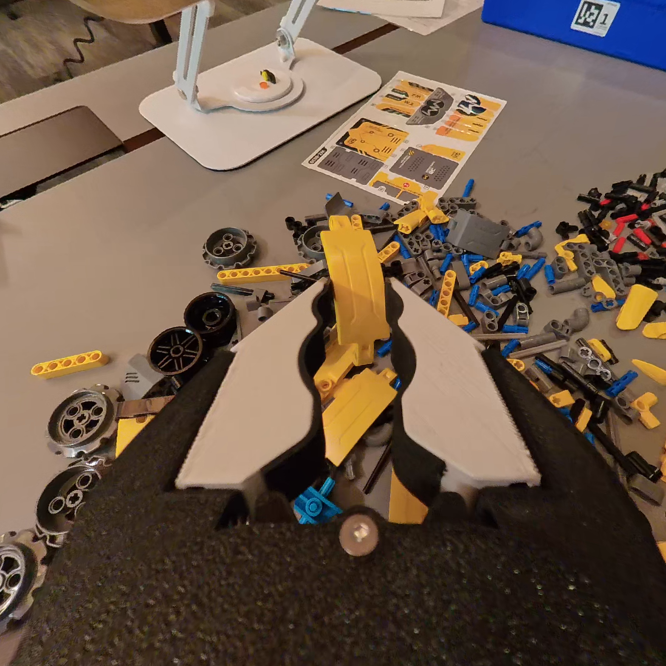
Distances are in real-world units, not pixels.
* **measured distance point [613, 448] to point [411, 243]:** 17.6 cm
* **deeper of point [150, 183] and point [592, 499]:** point [150, 183]
* **distance from camera to point [613, 448]:** 17.2 cm
* **point [584, 90] depth (from camera):** 33.3 cm
* **point [411, 243] distance from viewpoint:** 25.1 cm
* **more distant of point [221, 155] / point [211, 23]:** point [211, 23]
